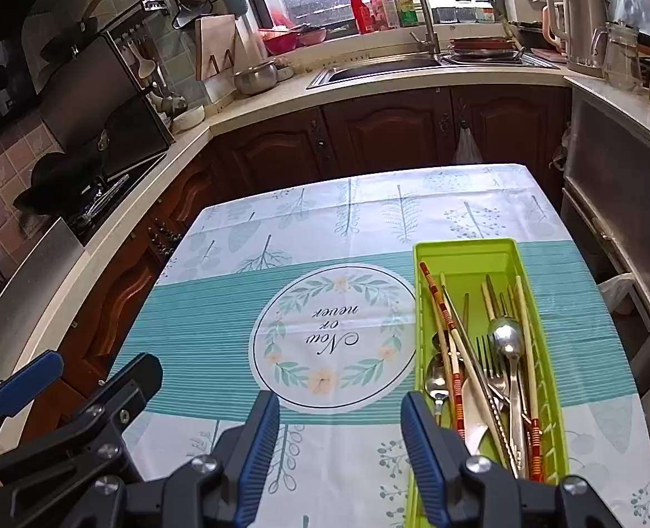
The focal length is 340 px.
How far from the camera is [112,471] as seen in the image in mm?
70

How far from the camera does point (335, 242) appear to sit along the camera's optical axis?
0.494 meters

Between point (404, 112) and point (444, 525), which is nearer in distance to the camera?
point (444, 525)

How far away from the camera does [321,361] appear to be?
347 mm

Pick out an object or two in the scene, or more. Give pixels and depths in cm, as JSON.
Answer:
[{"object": "table", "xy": [226, 284], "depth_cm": 49.4}, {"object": "green tray", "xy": [466, 256], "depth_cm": 36.4}]

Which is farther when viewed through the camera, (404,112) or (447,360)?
(404,112)

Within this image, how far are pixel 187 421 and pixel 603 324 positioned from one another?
1.569 feet

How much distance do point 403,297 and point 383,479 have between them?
0.206 m

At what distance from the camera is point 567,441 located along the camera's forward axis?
0.677 feet

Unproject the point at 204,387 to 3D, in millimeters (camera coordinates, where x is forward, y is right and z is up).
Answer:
(361, -143, -140)

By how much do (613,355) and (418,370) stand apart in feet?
0.723

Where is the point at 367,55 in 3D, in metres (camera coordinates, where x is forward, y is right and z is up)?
(1.218, 0.164, 0.879)

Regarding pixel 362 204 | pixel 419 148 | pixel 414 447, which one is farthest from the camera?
pixel 419 148

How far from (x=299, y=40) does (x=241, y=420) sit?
145.8 cm

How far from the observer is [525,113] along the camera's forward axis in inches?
31.62

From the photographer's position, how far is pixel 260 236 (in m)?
0.565

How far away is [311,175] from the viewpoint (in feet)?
3.431

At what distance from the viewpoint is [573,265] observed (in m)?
0.345
